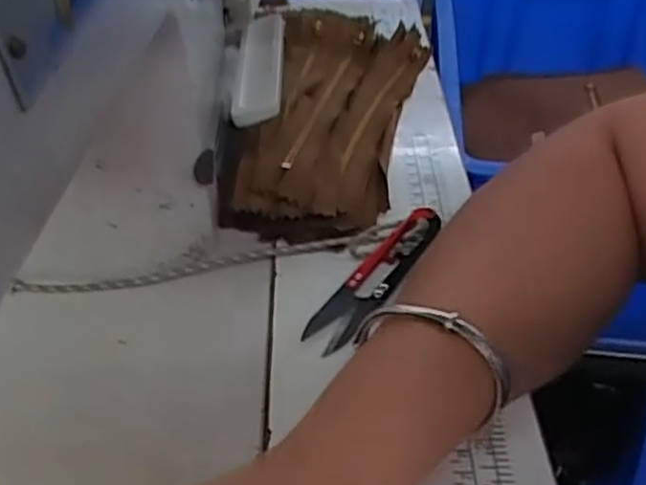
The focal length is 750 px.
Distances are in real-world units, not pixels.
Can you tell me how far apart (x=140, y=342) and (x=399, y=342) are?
131mm

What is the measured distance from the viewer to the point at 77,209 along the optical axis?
0.34 meters

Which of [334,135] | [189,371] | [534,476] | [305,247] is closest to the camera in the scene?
[534,476]

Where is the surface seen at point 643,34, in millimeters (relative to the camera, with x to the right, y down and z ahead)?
(389, -252, 910)

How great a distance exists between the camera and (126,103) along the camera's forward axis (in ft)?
1.01

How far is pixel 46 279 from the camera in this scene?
0.37m

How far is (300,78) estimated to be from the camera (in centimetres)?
47.6

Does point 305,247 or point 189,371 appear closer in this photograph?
point 189,371

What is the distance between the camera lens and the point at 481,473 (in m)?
0.29

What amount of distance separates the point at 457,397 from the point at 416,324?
0.095ft

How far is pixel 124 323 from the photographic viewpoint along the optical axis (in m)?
0.35

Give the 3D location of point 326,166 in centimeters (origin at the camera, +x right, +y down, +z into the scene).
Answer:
(0.2, -4.1, 40.2)

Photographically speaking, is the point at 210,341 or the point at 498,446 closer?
the point at 498,446

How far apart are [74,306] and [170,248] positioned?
0.05 m

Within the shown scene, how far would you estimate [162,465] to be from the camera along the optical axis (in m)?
0.29

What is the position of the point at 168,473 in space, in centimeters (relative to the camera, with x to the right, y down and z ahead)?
(-6.0, 9.0, 29.0)

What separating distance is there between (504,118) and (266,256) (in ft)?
1.76

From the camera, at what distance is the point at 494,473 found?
290 mm

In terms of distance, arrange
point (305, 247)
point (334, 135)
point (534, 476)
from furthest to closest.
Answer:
point (334, 135), point (305, 247), point (534, 476)

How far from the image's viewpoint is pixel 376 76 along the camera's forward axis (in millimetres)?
487

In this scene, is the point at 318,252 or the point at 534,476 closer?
the point at 534,476

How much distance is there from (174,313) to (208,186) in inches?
2.44

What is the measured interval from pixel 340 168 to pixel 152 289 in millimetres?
119
